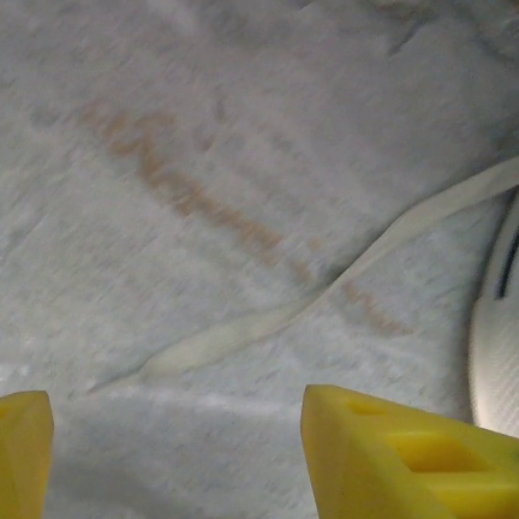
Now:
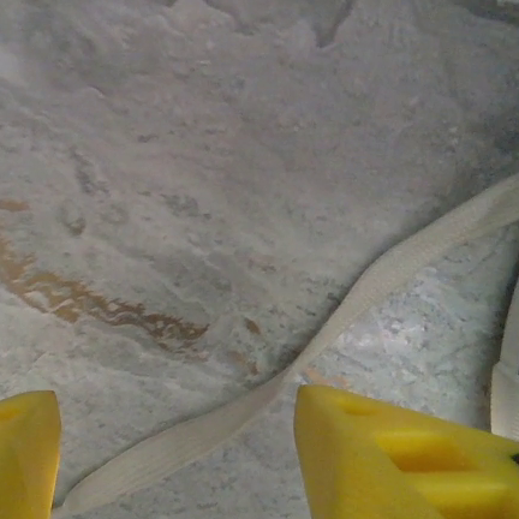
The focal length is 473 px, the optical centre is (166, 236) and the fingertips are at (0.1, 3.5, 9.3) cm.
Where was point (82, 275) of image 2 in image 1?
[201, 180]
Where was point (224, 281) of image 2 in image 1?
[299, 205]
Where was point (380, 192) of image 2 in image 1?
[414, 161]
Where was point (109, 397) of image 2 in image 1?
[198, 282]
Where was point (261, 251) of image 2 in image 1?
[329, 188]
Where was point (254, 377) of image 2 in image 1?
[307, 285]
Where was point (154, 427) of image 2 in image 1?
[226, 313]
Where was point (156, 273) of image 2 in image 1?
[254, 189]
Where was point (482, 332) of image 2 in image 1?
[470, 277]
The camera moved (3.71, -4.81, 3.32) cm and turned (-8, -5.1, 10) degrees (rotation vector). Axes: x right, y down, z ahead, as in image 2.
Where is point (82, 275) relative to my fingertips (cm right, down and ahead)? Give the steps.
In image 1: (201, 180)
Lens distortion: small
With the camera's turn undone = (201, 180) rotated by (8, 5.1, -10) degrees = (229, 102)
Disparity in y = 102 − 275 = -173 px
Pixels from centre = 102 − 236 = -134 px
Depth = (focal length × move down − pixels from centre × move ahead) / disparity = (473 × (-4.81) − (-134) × 3.32) / (-173) = (-2275.13 − (-444.88)) / (-173) = -1830.25 / (-173) = 10.6 cm
Right of the camera = (x − centre x) × depth / focal length = (82 − 166) × 10.6 / 473 = -1.9 cm
Down from the camera = (y − centre y) × depth / focal length = (275 − 236) × 10.6 / 473 = 0.9 cm
From the fingertips = (right, down, depth) − fingertips = (-1.9, 0.9, 10.6) − (0.1, 3.5, 9.3) = (-2.0, -2.6, 1.3) cm
Is that point where the fingertips would close? no
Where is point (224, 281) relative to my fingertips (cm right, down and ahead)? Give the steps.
In image 1: (299, 205)
Lens distortion: small
With the camera's turn undone = (299, 205) rotated by (8, 5.1, -10) degrees = (335, 108)
Disparity in y = 108 − 281 = -173 px
Pixels from centre = 108 − 236 = -128 px
Depth = (focal length × move down − pixels from centre × move ahead) / disparity = (473 × (-4.81) − (-128) × 3.32) / (-173) = (-2275.13 − (-424.96)) / (-173) = -1850.17 / (-173) = 10.7 cm
Right of the camera = (x − centre x) × depth / focal length = (224 − 166) × 10.7 / 473 = 1.3 cm
Down from the camera = (y − centre y) × depth / focal length = (281 − 236) × 10.7 / 473 = 1.0 cm
From the fingertips = (right, down, depth) − fingertips = (1.3, 1.0, 10.7) − (0.1, 3.5, 9.3) = (1.2, -2.5, 1.4) cm
Is that point where the fingertips would close? no
